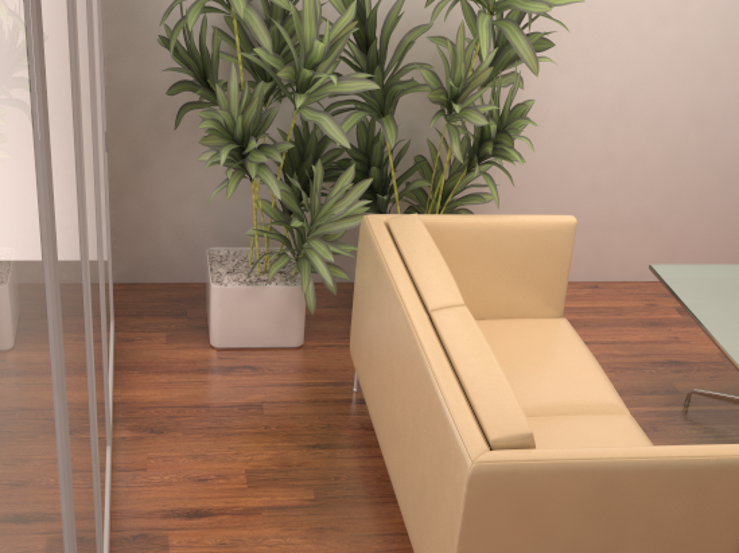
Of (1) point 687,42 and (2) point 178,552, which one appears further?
(1) point 687,42

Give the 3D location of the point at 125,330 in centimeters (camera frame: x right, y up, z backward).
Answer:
(-111, -24, -540)

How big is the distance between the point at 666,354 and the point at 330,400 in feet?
5.48

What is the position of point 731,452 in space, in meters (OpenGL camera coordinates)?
(1.00, -0.49, -3.32)

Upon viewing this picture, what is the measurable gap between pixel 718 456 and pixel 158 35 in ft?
9.24

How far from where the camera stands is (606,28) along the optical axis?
5.74 metres

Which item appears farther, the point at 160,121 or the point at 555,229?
the point at 160,121

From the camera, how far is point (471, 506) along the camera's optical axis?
3.21 m

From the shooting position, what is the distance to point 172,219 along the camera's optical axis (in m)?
5.76

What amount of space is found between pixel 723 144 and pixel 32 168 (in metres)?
5.02

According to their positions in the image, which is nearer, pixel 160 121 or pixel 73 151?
pixel 73 151

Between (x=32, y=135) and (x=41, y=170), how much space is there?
0.39 ft

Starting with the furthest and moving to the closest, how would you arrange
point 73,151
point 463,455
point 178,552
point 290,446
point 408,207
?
point 408,207
point 290,446
point 178,552
point 463,455
point 73,151

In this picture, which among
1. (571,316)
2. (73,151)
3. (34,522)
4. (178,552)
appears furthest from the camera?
(571,316)

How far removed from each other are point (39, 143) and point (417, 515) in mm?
2303

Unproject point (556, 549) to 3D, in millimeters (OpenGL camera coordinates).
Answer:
(532, -771, -3326)

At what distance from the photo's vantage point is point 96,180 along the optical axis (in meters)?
3.81

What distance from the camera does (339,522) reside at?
4185mm

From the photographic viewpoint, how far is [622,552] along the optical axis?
11.1 feet

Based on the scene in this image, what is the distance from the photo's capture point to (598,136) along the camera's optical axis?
19.6ft

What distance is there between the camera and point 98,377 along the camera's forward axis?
358cm

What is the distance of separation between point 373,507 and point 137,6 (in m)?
2.48

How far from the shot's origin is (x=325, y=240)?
17.3ft
